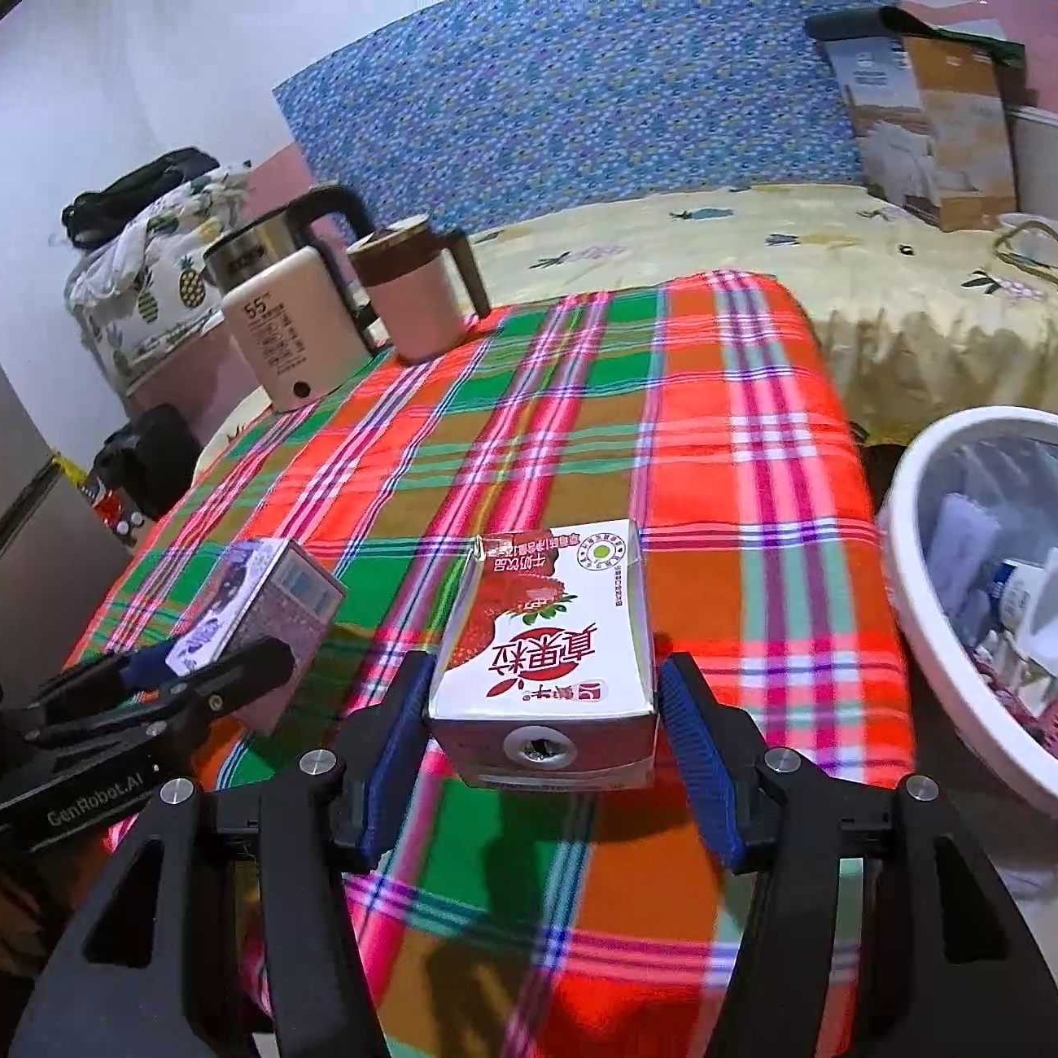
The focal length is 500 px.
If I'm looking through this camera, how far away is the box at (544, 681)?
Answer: 0.106 metres
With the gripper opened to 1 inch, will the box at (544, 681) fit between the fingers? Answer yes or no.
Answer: no
